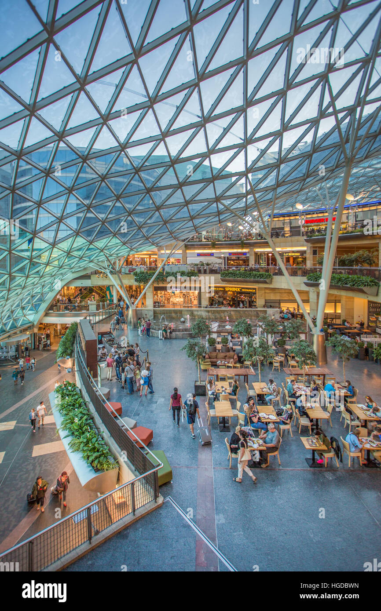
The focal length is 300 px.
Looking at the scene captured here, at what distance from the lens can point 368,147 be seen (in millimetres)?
23844

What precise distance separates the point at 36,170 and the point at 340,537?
19.6m

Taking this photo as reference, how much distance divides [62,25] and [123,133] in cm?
761

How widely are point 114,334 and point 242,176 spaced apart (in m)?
23.1

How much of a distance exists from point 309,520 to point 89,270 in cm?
5568

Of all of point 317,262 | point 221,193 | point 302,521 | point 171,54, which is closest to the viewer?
point 302,521

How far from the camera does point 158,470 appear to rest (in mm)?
9219

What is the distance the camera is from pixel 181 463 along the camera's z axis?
10.6 m

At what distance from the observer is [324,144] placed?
21.7 meters

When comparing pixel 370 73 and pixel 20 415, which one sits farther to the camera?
pixel 20 415

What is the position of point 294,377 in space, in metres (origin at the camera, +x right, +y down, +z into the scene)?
(6.52, 4.51, 18.56)

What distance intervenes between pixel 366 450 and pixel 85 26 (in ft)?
55.5

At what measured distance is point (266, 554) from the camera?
6691mm

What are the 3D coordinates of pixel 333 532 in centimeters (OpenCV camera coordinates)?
(356, 565, 737)

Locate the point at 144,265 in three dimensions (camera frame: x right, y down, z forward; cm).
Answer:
(-976, -846, 6228)

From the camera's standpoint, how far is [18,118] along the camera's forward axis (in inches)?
451

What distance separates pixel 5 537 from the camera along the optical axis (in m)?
10.1

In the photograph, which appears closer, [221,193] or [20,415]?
[20,415]

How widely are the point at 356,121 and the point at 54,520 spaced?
86.8 ft

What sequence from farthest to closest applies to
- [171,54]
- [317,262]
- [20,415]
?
[317,262], [20,415], [171,54]

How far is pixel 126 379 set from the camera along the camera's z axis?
18031mm

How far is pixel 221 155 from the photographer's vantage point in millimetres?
20859
